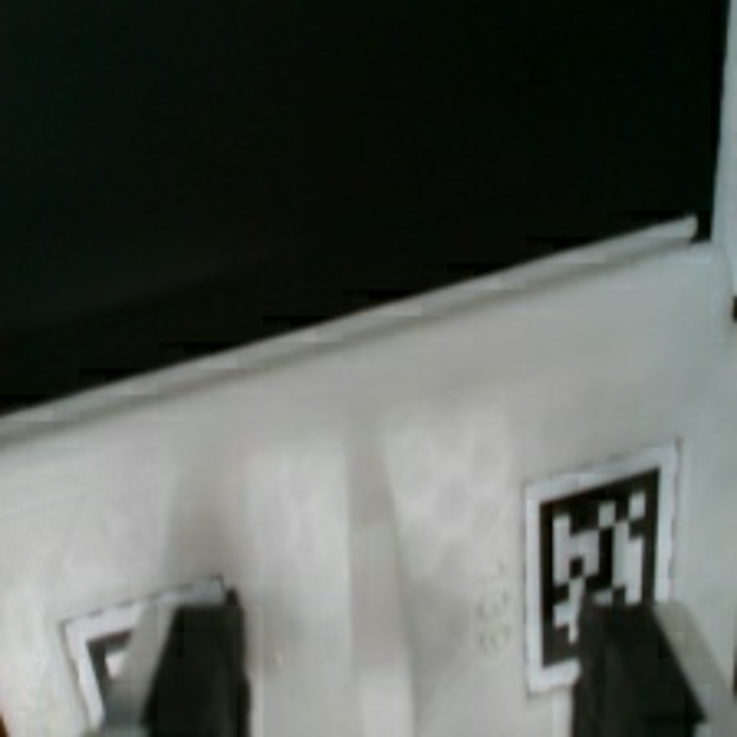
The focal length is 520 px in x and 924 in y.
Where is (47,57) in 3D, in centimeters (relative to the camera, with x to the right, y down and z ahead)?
(-4.7, -2.5, 7.5)

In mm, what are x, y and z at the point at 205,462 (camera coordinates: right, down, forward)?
(-25, 8, 79)

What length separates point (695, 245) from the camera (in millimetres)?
78

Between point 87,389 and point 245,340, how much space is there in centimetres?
2.6

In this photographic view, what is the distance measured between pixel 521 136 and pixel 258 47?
0.136ft

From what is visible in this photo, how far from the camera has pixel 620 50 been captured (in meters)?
0.081

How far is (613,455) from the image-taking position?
8.2cm

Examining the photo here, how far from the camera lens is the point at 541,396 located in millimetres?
79

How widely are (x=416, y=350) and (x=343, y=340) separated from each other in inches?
0.44

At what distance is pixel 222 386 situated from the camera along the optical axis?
0.078 m

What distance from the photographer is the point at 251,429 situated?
0.257ft

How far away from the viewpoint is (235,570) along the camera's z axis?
0.271ft

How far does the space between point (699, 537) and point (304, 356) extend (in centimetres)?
6.8

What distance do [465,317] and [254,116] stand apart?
0.119 feet

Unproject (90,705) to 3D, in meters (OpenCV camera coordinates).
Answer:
(-0.047, 0.032, 0.086)

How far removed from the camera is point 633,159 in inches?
3.35

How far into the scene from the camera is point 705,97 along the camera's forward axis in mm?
84

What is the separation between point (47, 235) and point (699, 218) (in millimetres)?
106
